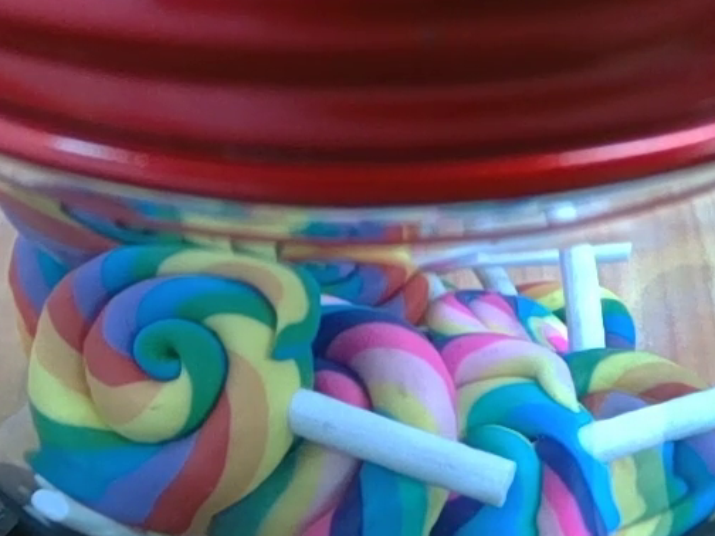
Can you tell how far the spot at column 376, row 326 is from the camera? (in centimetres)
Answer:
About 7.0 cm.
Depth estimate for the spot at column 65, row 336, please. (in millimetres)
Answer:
About 74 mm.
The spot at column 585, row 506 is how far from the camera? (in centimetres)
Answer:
About 6.9 cm.
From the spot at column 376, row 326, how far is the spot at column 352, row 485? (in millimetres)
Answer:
About 12 mm.
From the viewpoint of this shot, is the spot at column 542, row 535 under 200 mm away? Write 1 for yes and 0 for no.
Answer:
1
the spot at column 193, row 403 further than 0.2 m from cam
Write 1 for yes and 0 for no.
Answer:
0
